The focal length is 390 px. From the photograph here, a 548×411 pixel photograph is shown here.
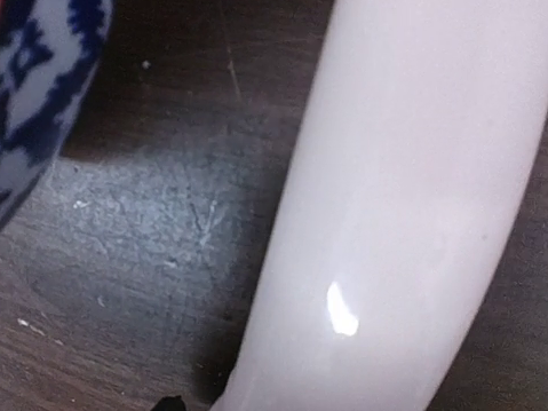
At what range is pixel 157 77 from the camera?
0.257 ft

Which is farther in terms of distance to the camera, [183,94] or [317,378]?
[183,94]

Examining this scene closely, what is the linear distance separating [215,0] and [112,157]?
4.2 cm

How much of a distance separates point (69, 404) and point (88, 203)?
84 mm

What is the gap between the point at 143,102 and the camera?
0.080 m

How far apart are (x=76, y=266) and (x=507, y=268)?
11.0 cm

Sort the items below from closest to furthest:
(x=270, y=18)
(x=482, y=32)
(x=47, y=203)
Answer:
(x=482, y=32) → (x=270, y=18) → (x=47, y=203)

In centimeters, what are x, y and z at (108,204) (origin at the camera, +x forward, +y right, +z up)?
(8.9, -4.0, 0.0)

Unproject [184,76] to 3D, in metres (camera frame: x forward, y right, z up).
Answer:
(0.077, -0.019, 0.027)

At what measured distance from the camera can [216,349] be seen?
0.096m

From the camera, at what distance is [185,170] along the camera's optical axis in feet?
0.273

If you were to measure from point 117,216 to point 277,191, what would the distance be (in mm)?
40

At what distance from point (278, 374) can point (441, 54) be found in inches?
2.03

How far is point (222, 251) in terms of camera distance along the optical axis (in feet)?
0.286

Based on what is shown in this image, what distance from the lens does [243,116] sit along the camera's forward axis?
0.078 meters

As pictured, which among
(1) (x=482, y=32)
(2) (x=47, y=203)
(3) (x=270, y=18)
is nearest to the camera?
(1) (x=482, y=32)

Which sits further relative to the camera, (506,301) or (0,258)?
(0,258)

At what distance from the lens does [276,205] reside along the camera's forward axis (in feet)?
0.269

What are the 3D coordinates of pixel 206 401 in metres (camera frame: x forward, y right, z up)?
(0.102, -0.020, -0.057)

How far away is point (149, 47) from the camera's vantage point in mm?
77

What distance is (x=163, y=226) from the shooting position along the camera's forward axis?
88mm

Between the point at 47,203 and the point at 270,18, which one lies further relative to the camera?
the point at 47,203

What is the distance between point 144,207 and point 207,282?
0.023 meters
